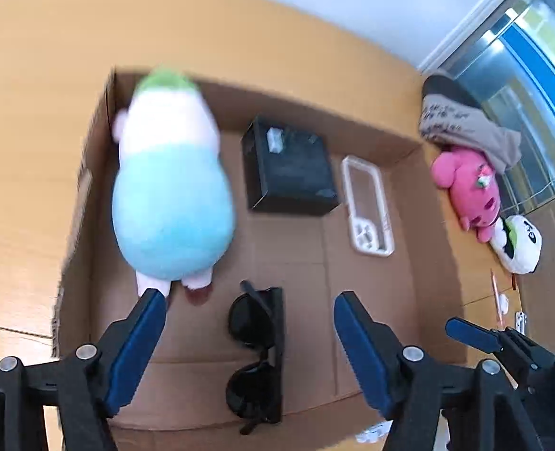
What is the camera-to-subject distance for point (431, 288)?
0.378 metres

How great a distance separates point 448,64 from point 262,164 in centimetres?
95.3

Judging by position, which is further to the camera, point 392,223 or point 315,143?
point 392,223

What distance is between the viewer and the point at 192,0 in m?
0.461

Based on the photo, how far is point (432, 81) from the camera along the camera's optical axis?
72.7 cm

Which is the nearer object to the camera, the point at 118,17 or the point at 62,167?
the point at 62,167

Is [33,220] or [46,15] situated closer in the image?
[33,220]

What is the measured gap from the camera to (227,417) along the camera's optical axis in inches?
9.23

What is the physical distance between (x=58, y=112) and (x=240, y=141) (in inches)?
9.33

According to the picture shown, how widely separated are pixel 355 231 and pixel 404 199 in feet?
0.402

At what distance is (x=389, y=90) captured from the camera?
2.120 feet

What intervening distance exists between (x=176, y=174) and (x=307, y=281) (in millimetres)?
196

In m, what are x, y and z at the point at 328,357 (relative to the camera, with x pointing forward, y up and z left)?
(0.305, -0.148, -0.060)

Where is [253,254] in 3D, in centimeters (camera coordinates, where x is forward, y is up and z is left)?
(31.0, -3.1, 2.5)

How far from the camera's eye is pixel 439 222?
1.247 feet

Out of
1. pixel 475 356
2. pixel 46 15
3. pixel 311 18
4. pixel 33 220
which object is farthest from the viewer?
pixel 311 18

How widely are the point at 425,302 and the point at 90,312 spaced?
419 millimetres

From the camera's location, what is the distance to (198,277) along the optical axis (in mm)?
245

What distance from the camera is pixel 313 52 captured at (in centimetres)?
55.3

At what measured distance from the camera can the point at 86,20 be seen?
0.327 metres

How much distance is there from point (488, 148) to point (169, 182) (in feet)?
2.225

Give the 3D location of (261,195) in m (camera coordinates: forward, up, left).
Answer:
(0.300, 0.031, 0.017)

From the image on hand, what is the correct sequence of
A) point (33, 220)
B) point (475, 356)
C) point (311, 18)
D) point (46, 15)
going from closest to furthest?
1. point (33, 220)
2. point (46, 15)
3. point (475, 356)
4. point (311, 18)
